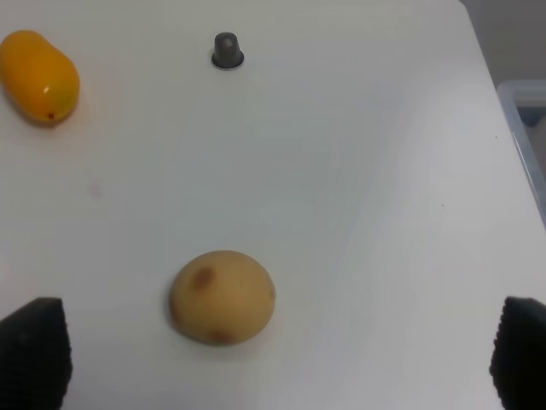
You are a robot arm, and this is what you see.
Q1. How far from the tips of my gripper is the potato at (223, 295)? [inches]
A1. 9.2

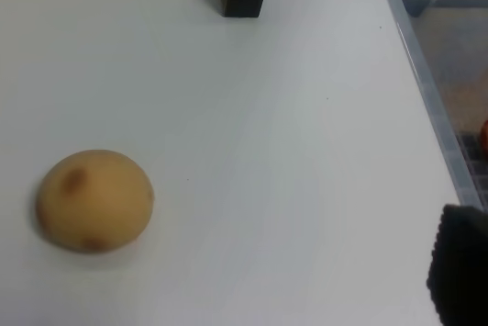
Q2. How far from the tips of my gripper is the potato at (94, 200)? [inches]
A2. 9.2

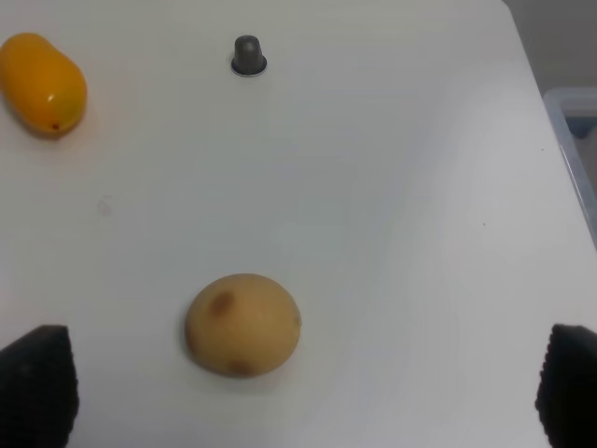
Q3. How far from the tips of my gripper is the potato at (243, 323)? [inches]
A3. 9.2

